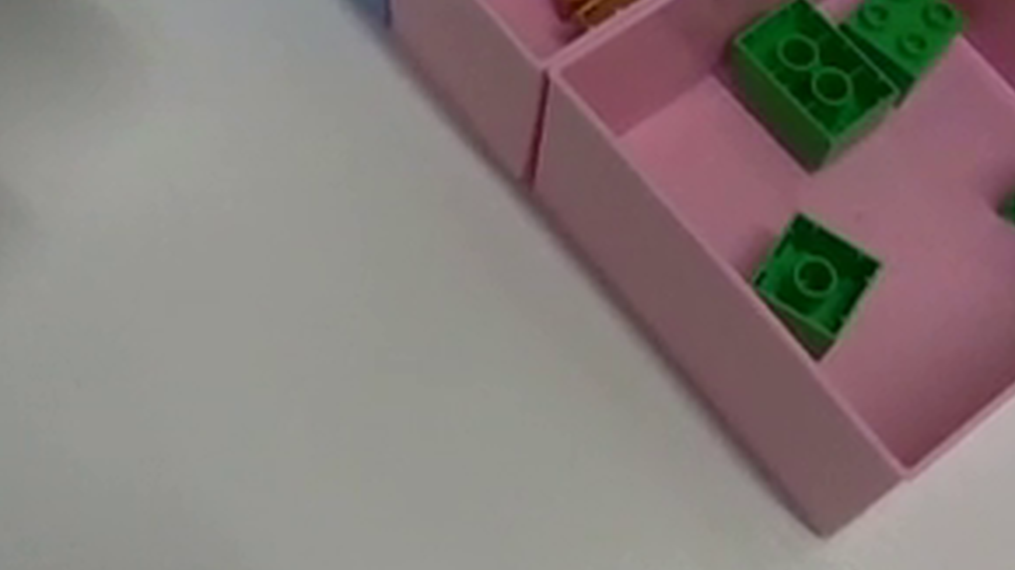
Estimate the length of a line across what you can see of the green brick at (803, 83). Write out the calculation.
Physical size ~ 3.9 cm
Edges: (764, 118), (853, 39)
Size in pixels = sqrt((853 - 764)**2 + (118 - 39)**2) = 119 px
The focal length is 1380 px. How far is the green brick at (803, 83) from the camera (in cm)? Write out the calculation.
Depth = focal length * physical size / size in pixels = 1380 * 3.9 / 119 = 45.2 cm
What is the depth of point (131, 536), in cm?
40.0
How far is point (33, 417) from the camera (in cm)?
40.9
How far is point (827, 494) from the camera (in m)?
0.40
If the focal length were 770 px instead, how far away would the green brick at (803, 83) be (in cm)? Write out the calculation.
Depth = focal length * physical size / size in pixels = 770 * 3.9 / 119 = 25.2 cm
